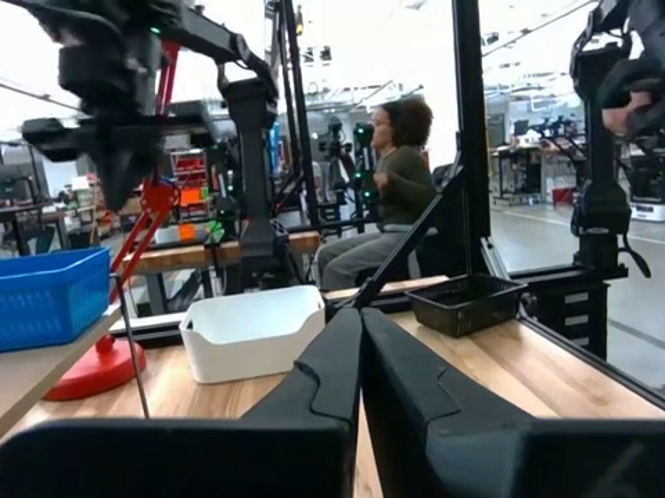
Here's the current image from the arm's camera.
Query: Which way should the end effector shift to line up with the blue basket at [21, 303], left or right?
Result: left
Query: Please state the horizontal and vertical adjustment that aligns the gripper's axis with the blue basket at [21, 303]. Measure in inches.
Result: 11 inches left, 5 inches down
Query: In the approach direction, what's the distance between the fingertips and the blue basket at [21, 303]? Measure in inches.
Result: 10 inches
